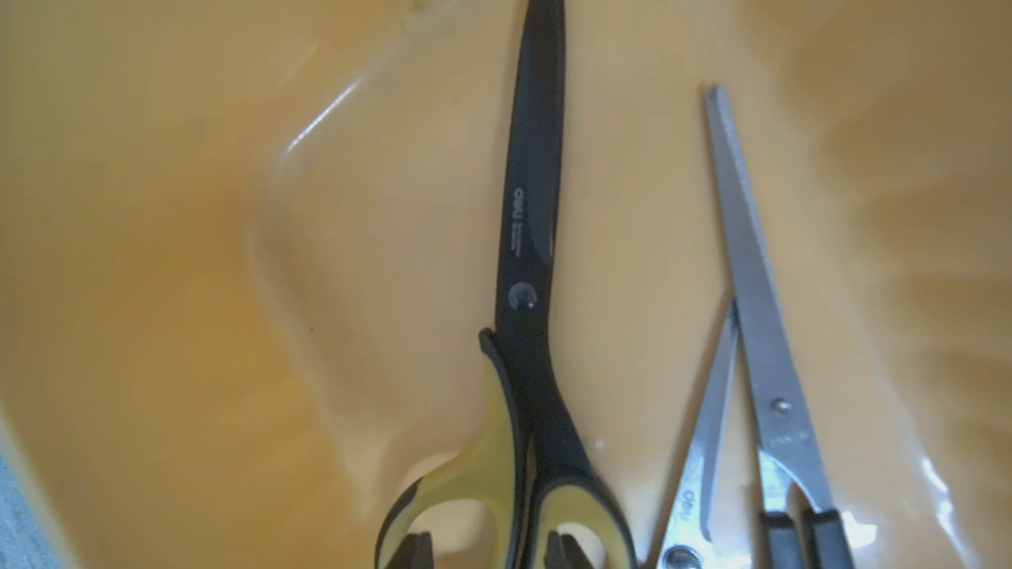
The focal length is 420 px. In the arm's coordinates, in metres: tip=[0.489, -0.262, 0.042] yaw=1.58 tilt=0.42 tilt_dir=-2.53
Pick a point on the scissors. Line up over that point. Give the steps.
Scissors: pixel (567, 497)
Where the gripper would land: (498, 531)
Offset right in the picture ~ 0.015 m
Offset up in the picture ~ 0.007 m
Picture right, in the arm's axes = (cos(yaw), sin(yaw)) = (cos(1.58), sin(1.58)) = (-0.009, 1.000)
Picture up, in the arm's axes = (-sin(yaw), cos(yaw)) = (-1.000, -0.009)
Move = offset right * picture right + offset up * picture up = 0.015 * (-0.009, 1.000) + 0.007 * (-1.000, -0.009) = (-0.007, 0.015) m
Goal = tip + move = (0.489, -0.262) + (-0.007, 0.015) = (0.482, -0.247) m
Distance to move = sqrt((-0.007)**2 + 0.015**2) = 0.017 m
Lined up already (within 0.02 m)? 0.017 < 0.02, so yes
